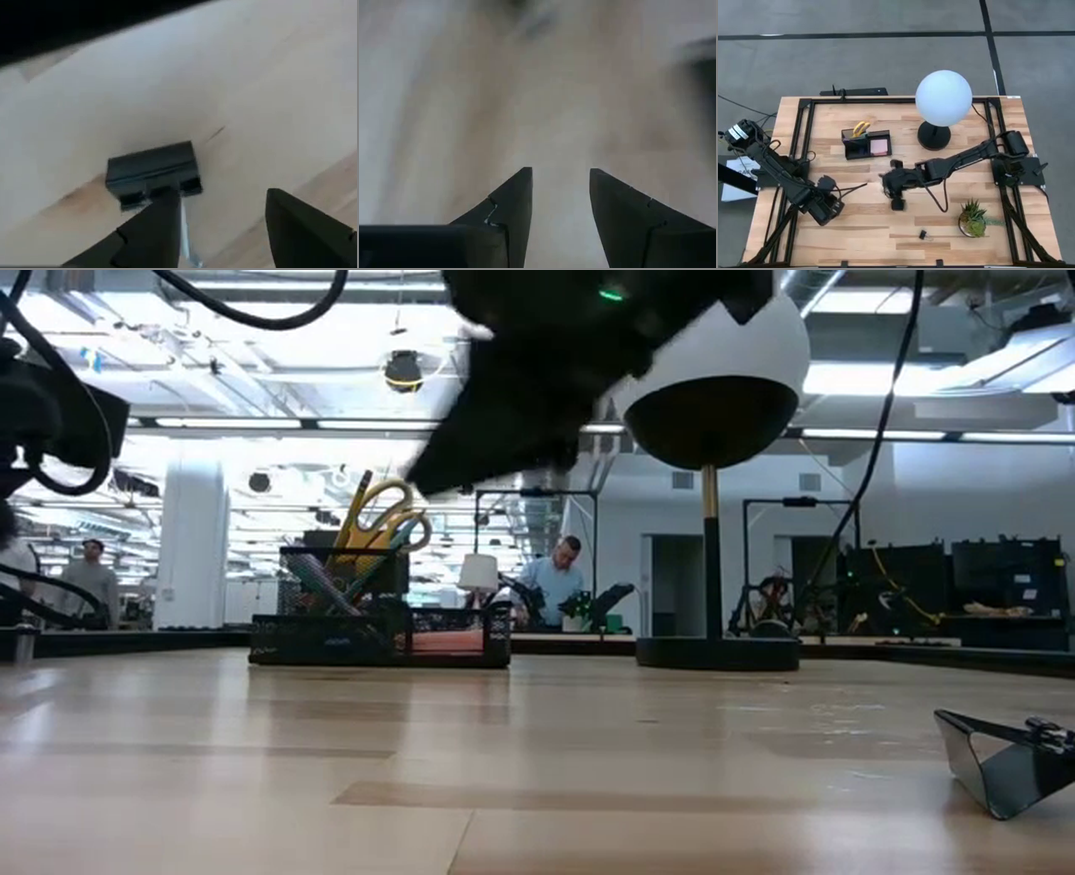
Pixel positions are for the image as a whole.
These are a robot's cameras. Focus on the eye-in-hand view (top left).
The black binder clip at pixel <155, 174> lies to the gripper's left.
Along the tool axis, the black binder clip at pixel <155, 174> sits beyond the tool tip by 13 mm.
From the hand camera's perspective, the black binder clip at pixel <155, 174> is offset from the gripper centerline by 6 mm up.
